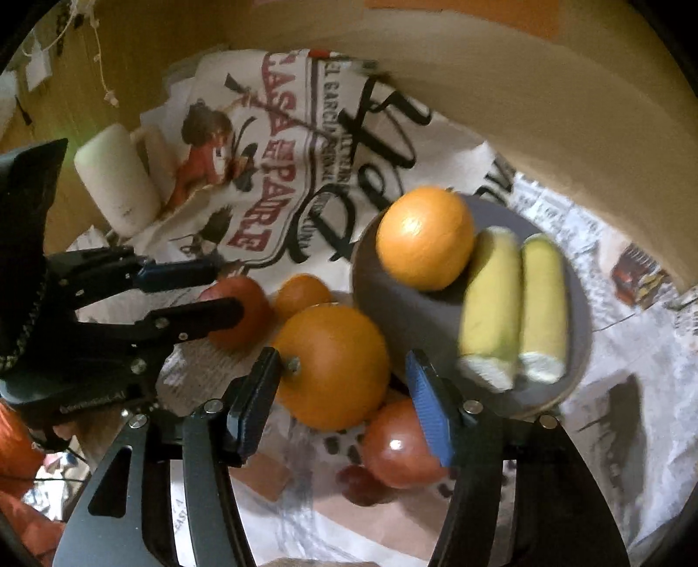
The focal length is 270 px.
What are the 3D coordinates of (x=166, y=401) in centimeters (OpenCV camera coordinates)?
(-11.5, 7.4, 13.9)

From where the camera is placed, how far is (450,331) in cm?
16.3

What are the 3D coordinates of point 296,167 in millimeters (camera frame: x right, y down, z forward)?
(-46, -124, 254)

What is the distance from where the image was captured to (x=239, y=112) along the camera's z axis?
23.2cm

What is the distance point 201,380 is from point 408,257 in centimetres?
15.1

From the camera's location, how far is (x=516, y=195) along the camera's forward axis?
23.7 centimetres

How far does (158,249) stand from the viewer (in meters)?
0.221

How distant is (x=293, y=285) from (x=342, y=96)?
168mm

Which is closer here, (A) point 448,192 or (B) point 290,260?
(A) point 448,192

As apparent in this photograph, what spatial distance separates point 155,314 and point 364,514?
14.6cm

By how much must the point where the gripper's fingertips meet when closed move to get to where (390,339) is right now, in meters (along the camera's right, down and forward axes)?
(0.028, -0.007, 0.025)

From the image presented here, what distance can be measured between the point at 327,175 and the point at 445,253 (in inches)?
6.64

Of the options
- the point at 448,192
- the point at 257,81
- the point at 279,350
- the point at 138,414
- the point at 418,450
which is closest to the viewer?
the point at 138,414

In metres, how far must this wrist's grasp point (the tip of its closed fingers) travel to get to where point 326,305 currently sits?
0.030

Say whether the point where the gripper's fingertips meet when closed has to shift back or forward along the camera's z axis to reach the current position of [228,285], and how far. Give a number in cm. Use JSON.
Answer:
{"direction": "forward", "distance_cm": 2.4}

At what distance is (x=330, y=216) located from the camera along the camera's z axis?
238 millimetres

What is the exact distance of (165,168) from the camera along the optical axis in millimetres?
281

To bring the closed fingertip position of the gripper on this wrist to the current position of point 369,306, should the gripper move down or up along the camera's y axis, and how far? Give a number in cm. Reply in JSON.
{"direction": "up", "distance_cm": 2.6}

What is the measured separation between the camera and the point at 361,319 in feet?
0.407

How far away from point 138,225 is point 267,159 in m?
0.195

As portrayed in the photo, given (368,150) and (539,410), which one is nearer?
(539,410)

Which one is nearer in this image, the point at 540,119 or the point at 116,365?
the point at 116,365

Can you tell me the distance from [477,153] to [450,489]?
0.917 ft

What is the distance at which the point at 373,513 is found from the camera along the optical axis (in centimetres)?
10.4

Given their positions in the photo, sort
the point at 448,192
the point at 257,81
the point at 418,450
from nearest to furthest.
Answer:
the point at 418,450
the point at 448,192
the point at 257,81

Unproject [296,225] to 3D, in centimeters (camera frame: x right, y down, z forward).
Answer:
(-4.0, -5.7, 23.6)

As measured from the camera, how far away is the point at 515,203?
0.237 m
